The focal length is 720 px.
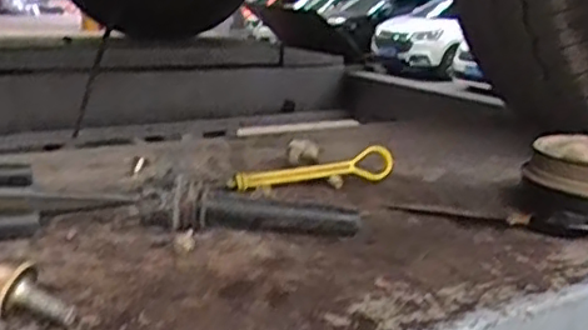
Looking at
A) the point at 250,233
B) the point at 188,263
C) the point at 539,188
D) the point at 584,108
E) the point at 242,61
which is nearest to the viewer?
the point at 188,263

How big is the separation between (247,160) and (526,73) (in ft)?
0.960

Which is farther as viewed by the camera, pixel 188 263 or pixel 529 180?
pixel 529 180

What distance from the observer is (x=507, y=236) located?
0.511m

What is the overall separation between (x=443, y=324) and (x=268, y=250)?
13.8cm

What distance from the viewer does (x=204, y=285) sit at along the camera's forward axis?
41.5cm

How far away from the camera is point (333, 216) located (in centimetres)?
50.0

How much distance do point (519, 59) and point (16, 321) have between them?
1.742ft

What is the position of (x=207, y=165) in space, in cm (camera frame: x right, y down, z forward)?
(-8.2, 0.1, 68.7)

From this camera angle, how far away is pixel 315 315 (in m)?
0.385

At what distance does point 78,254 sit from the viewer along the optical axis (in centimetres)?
45.6

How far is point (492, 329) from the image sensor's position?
389 mm

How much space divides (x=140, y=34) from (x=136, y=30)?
0.020 metres

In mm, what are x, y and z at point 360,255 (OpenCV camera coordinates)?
(44, 59, 469)

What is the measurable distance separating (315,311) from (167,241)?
0.126 metres

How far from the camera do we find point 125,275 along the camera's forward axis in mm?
428

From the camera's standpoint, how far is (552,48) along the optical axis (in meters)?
0.647

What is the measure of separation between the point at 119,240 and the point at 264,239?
96 mm

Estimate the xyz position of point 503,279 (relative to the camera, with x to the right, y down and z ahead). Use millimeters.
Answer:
(129, 71, 438)

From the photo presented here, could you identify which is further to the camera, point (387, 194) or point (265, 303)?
point (387, 194)

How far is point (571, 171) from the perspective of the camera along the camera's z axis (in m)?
0.524

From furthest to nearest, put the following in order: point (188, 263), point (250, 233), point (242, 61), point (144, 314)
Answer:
point (242, 61) > point (250, 233) > point (188, 263) > point (144, 314)

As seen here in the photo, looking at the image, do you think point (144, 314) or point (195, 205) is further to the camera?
point (195, 205)
